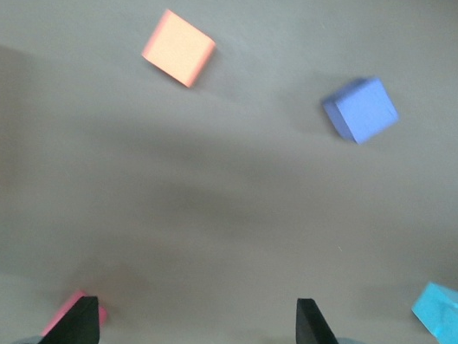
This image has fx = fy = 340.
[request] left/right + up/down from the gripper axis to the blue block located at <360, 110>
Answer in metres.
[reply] right: 0.179, up: 0.123
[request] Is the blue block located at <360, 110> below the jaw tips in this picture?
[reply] no
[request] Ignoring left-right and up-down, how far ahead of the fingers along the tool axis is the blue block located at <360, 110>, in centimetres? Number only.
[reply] 25.1
